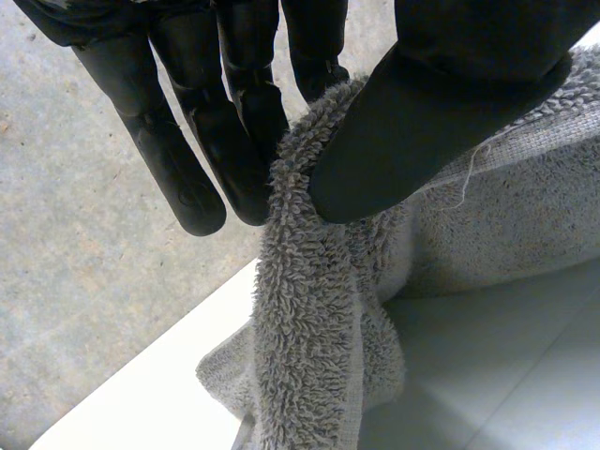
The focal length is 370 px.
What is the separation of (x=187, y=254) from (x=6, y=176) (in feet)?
0.97

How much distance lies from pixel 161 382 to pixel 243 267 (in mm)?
253

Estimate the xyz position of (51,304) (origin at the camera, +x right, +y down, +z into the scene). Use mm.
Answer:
(-403, 123, 588)

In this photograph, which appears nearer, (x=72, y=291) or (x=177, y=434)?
(x=177, y=434)

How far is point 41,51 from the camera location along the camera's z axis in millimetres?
556

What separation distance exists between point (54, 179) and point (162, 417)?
40.5 cm

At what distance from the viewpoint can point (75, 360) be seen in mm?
606

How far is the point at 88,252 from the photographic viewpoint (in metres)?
0.60

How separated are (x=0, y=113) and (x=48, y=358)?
1.271ft

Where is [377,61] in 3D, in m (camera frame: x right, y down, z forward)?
(0.159, -0.346, 0.760)

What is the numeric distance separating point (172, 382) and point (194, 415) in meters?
0.10

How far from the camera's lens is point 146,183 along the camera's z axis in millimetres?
624

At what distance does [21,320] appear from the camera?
57.5 centimetres

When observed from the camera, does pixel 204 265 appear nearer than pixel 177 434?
No

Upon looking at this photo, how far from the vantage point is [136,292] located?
63.1 cm

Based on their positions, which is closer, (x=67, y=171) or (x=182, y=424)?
(x=182, y=424)

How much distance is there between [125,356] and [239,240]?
28.1 cm

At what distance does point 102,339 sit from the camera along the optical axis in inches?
24.33

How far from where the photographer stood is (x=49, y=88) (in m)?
0.56

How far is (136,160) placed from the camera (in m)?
0.61

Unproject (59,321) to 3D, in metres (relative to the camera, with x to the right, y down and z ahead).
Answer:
(-0.393, 0.152, 0.594)

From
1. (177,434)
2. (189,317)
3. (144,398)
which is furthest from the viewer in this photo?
(189,317)

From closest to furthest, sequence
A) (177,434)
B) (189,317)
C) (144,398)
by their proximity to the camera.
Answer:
(177,434), (144,398), (189,317)
